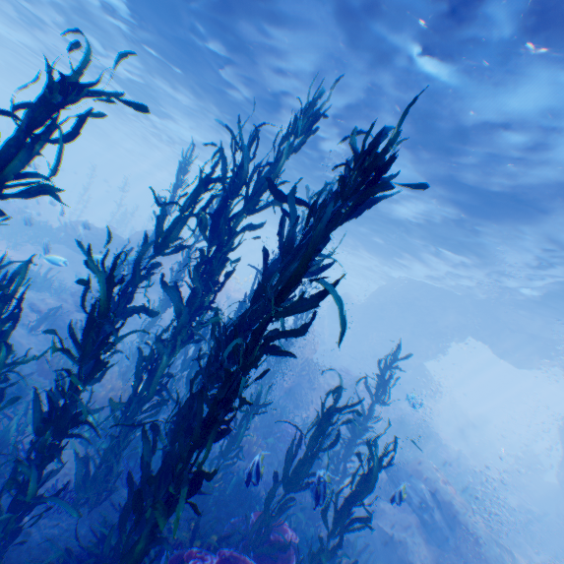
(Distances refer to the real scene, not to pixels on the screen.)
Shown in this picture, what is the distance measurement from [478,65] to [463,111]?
1610 mm

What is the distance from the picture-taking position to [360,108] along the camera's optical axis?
11206 millimetres

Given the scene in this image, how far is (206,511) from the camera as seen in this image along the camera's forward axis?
6.82 metres

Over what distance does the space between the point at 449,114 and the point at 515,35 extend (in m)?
2.85

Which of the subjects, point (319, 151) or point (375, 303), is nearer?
point (319, 151)

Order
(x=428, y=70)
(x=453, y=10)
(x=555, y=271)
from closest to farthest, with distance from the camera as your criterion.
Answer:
1. (x=453, y=10)
2. (x=428, y=70)
3. (x=555, y=271)

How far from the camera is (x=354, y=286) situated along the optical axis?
71745 millimetres

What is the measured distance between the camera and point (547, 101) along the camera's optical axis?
24.8ft

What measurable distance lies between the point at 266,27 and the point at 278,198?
8548 mm

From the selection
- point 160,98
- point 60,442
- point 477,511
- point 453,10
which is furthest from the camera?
point 160,98

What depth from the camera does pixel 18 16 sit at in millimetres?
19320

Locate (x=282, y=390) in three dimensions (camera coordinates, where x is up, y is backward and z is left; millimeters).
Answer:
(-5655, -16226, -26)

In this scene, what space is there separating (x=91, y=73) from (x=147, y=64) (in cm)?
969

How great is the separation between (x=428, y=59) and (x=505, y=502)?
25.0 m

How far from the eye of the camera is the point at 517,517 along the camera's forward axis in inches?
774

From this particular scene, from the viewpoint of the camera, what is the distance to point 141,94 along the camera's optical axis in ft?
70.1

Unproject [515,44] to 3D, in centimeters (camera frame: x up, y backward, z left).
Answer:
(488, -675, -480)

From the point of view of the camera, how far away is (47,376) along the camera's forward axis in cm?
909

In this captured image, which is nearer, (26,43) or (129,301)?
(129,301)

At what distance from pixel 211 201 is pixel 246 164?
82 centimetres

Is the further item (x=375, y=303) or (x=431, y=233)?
(x=375, y=303)

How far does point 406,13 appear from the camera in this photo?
7.27m

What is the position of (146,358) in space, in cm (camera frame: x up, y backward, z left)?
(-130, -522, 230)
